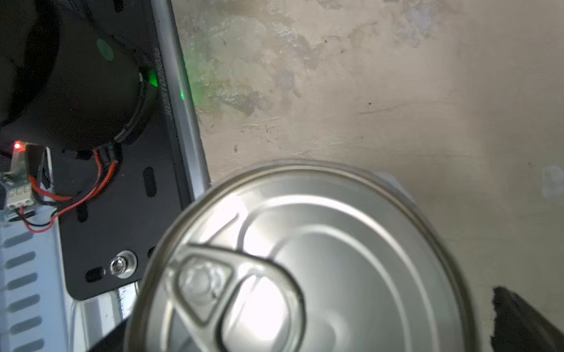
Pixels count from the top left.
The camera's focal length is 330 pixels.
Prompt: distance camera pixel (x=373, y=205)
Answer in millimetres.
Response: 72

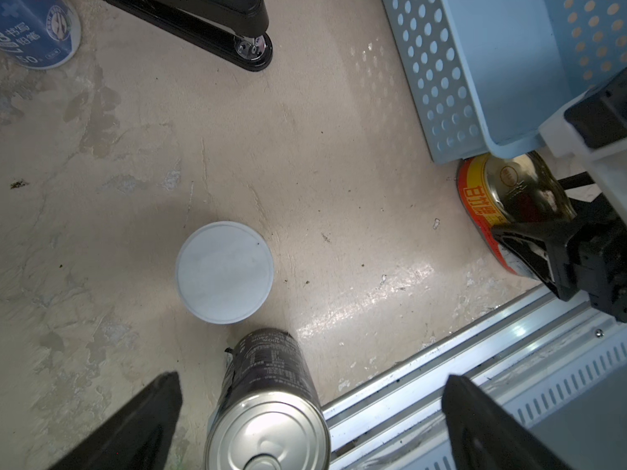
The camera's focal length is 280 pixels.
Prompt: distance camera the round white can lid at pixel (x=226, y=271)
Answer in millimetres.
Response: 189

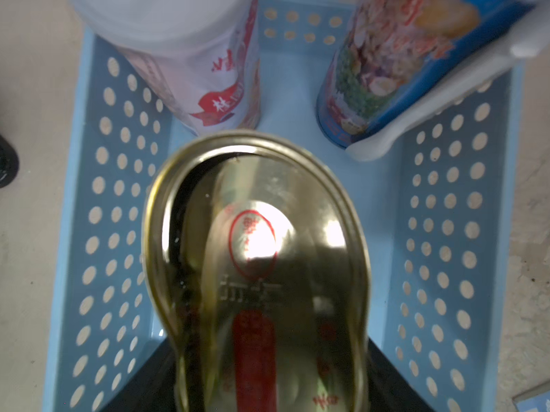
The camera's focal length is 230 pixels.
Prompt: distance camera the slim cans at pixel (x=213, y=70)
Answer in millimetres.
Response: 94

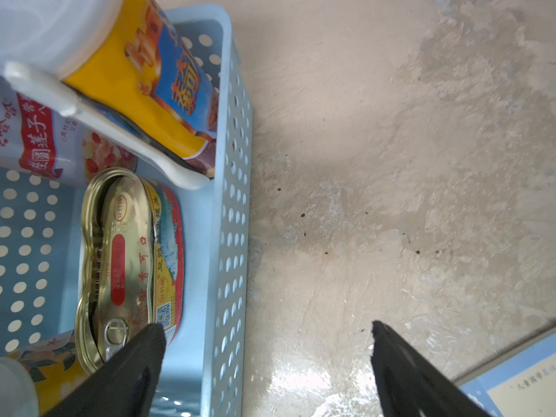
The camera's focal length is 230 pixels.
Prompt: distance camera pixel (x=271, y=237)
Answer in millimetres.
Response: 203

